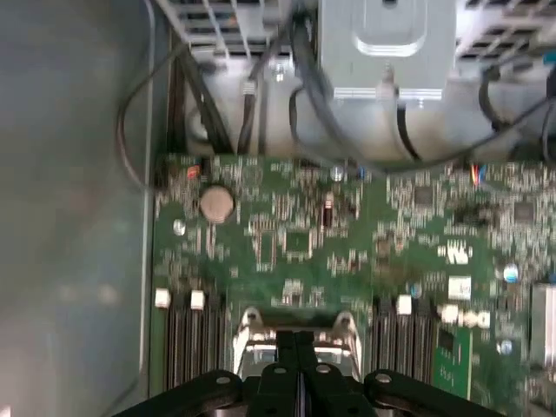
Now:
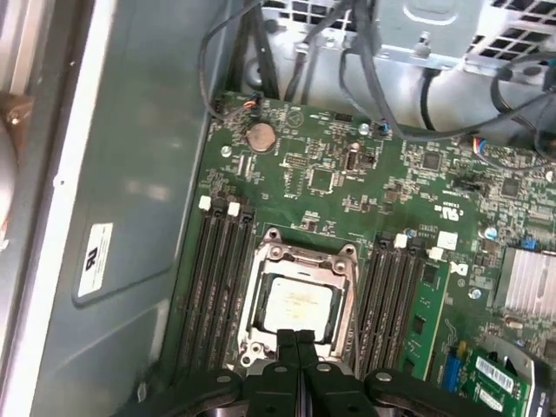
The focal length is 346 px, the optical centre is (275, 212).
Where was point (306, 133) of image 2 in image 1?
[269, 190]
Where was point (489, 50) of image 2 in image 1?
[470, 54]
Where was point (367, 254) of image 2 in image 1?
[367, 322]
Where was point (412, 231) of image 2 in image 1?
[415, 286]
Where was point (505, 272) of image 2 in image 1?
[536, 314]
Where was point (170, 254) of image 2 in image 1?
[132, 366]
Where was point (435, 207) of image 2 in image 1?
[438, 251]
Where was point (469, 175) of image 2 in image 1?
[472, 206]
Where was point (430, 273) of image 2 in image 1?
[447, 340]
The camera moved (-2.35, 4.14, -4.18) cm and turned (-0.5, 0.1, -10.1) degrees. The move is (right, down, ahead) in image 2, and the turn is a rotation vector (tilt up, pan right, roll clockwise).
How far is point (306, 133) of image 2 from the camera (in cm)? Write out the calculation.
In image 1: (269, 190)
Lens distortion: small
Without the rotation = (269, 190) rotated by (0.5, -0.1, 10.1) degrees = (273, 186)
Parallax in y = 186 - 133 = 53 px
Pixels from centre = 186 - 212 = -26 px
Depth = (focal length * move down - pixels from centre * move ahead) / parallax = (346 * 4.14 - (-26) * (-4.18)) / 53 = (1432.44 - 108.68) / 53 = 1323.76 / 53 = 25.0 cm
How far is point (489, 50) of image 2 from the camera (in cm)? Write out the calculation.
In image 1: (470, 54)
Lens distortion: small
Without the rotation = (470, 54) rotated by (0.5, -0.1, 10.1) degrees = (495, 87)
Parallax in y = 87 - 50 = 37 px
Pixels from centre = 87 - 212 = -125 px
Depth = (focal length * move down - pixels from centre * move ahead) / parallax = (346 * 4.14 - (-125) * (-4.18)) / 37 = (1432.44 - 522.5) / 37 = 909.94 / 37 = 24.6 cm
